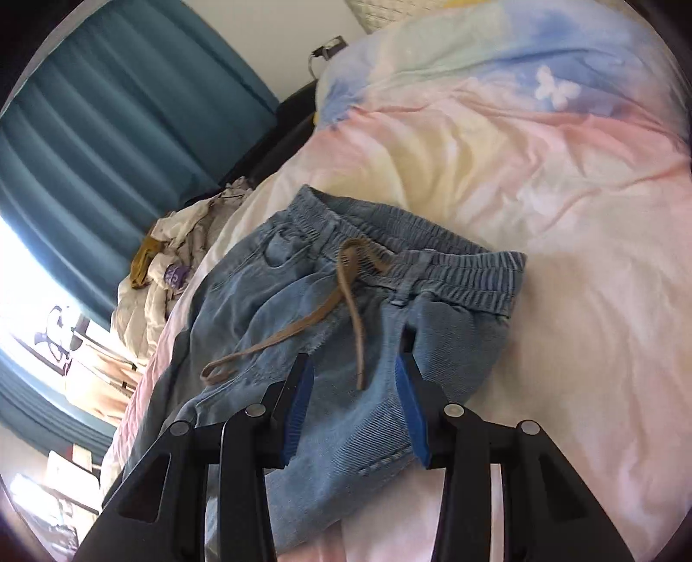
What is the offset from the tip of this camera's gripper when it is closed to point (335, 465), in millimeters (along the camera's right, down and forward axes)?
(-12, 76, 14)

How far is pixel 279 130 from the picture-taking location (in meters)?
1.430

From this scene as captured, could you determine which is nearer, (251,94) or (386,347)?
(386,347)

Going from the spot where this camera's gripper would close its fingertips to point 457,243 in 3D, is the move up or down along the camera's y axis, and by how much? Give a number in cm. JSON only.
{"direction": "up", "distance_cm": 8.1}

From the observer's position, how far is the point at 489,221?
0.229 m

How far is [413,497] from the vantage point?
13.7 cm

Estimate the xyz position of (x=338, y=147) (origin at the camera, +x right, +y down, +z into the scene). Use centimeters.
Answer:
(-2.9, -29.5, 49.1)

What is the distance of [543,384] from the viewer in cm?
13.7

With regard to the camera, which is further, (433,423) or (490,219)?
(490,219)

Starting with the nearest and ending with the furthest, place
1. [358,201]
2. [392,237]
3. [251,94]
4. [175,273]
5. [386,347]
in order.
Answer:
[386,347] → [392,237] → [358,201] → [175,273] → [251,94]

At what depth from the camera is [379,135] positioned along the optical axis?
0.415 metres

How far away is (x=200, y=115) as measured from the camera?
1098 mm

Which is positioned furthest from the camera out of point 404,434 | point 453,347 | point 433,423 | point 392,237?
point 392,237

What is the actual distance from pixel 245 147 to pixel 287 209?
1360 millimetres

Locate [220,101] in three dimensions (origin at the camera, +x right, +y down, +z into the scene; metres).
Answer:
(-0.790, -1.135, 1.142)

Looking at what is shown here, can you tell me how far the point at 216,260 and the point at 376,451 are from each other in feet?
1.593

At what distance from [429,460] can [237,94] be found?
1845mm

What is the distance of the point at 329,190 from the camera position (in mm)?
409

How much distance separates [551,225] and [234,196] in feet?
4.037

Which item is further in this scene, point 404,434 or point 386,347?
point 386,347

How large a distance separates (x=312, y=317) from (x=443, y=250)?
138 mm

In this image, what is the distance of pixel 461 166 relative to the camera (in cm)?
27.7

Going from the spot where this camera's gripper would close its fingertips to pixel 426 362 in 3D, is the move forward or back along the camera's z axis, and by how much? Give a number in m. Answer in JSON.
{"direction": "forward", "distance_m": 0.023}

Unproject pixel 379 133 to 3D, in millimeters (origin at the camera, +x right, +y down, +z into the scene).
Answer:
(49, -286, 420)

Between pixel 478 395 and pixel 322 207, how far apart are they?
0.291 m

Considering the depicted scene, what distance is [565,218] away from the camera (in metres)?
0.171

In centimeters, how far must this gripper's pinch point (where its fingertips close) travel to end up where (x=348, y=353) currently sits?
9.2
